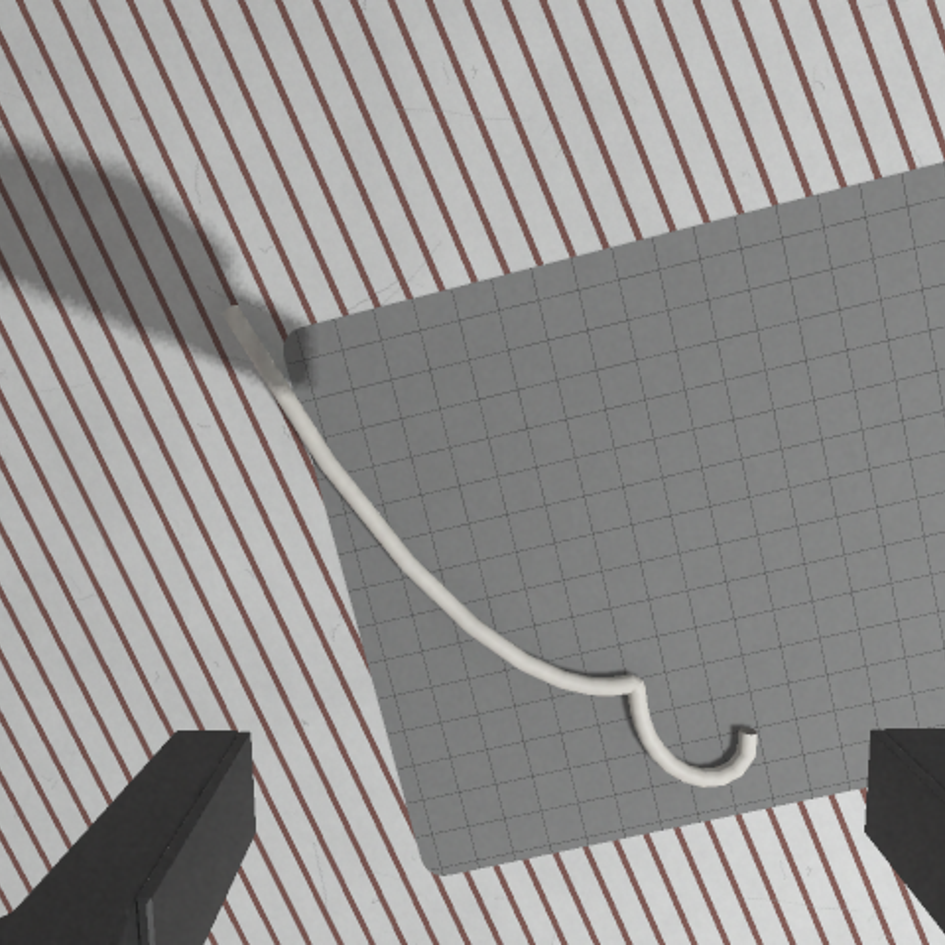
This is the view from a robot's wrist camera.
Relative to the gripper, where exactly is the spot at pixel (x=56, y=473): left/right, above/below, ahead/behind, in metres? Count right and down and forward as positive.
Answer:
[-0.157, -0.017, +0.175]
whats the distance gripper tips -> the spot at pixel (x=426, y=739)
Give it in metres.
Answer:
0.191
